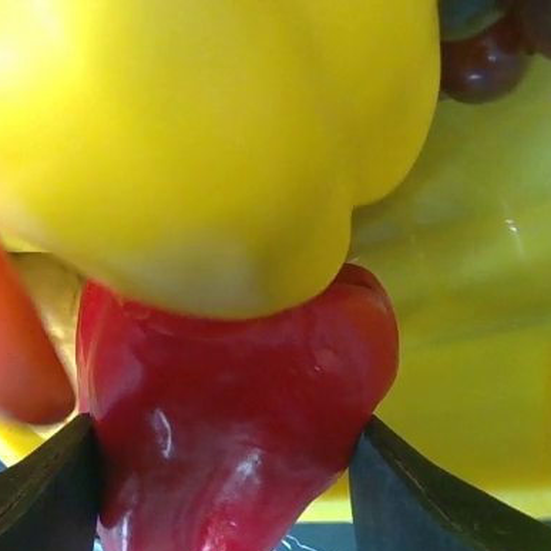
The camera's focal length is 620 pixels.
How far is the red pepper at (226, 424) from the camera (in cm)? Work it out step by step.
True size ~ 5.6 cm
Edges: (97, 434), (371, 414)
Size in the image = sqrt((371 - 97)**2 + (434 - 414)**2) = 275 px
Distance = focal length * true size / size in the image = 620 * 5.6 / 275 = 12.6 cm
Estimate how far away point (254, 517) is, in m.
0.13
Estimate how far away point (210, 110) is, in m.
0.07
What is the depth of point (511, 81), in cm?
12.8
